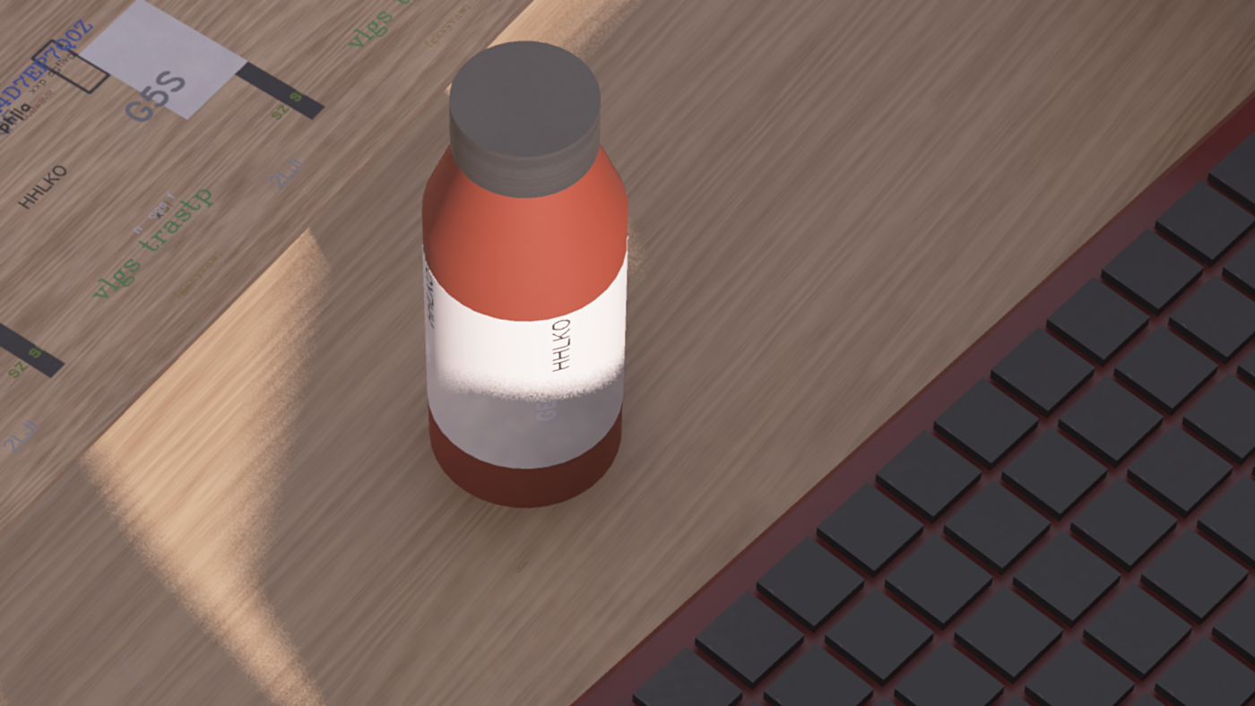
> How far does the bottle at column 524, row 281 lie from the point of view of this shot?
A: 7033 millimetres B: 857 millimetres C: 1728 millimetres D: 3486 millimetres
B: 857 millimetres
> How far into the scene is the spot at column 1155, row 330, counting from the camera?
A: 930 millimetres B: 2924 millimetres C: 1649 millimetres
A: 930 millimetres
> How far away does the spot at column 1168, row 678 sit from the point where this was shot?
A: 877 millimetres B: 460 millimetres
A: 877 millimetres
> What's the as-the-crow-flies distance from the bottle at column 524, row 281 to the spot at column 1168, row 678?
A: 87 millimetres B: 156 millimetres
B: 156 millimetres
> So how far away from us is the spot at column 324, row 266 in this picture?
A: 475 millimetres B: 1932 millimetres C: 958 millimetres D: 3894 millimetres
C: 958 millimetres
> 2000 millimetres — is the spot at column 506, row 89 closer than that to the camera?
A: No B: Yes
B: Yes
